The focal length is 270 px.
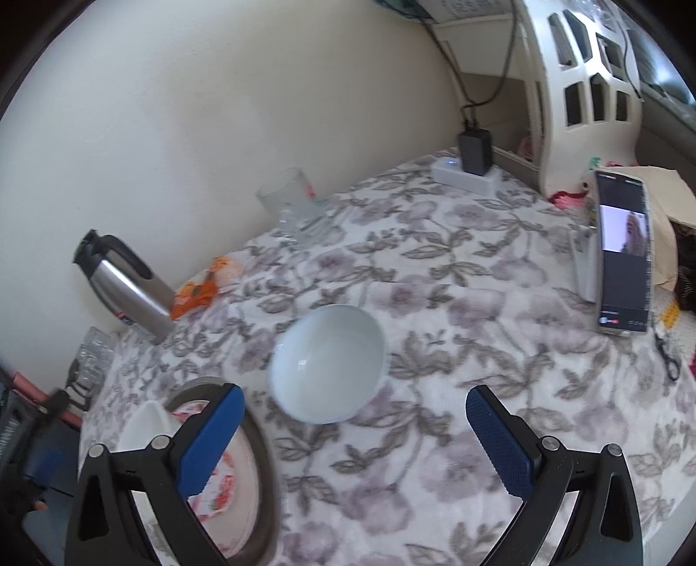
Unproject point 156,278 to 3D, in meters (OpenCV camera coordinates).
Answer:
(-0.399, -0.058, 0.435)

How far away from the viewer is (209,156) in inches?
15.98

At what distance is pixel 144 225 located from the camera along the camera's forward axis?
0.442 metres

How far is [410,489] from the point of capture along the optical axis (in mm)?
181

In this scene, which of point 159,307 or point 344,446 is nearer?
point 344,446

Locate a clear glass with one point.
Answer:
(286,204)

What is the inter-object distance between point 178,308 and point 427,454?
0.470 m

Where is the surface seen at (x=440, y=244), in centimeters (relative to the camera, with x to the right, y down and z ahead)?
(11.1, -7.9, 32.1)

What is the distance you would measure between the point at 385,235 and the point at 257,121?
0.332 m

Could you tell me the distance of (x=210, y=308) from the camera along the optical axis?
42.9 centimetres

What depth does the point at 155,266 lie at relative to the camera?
1.694 ft

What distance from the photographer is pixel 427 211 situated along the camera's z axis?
368 millimetres

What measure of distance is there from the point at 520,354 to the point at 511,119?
0.623 metres

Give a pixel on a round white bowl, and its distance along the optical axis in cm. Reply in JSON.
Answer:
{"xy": [330, 365], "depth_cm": 26.0}

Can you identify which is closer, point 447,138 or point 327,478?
point 327,478

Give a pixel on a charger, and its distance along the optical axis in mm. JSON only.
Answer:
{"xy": [473, 152], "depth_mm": 305}

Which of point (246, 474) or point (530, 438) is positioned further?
point (246, 474)

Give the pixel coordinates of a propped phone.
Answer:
(624, 252)

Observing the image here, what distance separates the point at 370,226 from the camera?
0.395 meters

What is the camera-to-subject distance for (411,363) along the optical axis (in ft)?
0.814

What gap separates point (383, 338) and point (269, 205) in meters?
0.274
